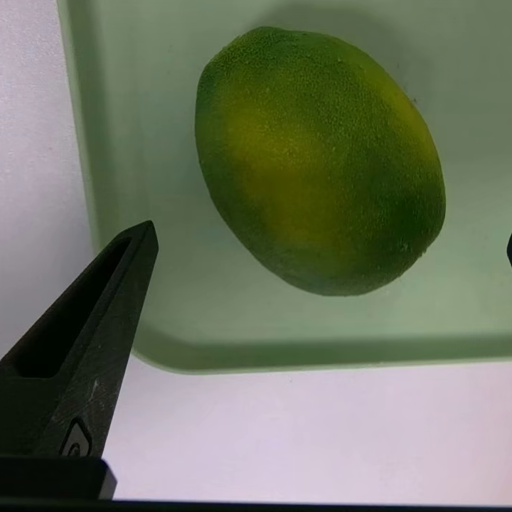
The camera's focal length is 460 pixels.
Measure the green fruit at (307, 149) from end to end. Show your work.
Actual span ≈ 7.9 cm
Endpoints: (225, 47), (404, 270)
Span in the image = sqrt((404 - 225)^2 + (270 - 47)^2) = 286 px
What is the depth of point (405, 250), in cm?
13.2
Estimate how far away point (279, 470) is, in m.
0.244
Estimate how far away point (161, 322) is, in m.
0.197
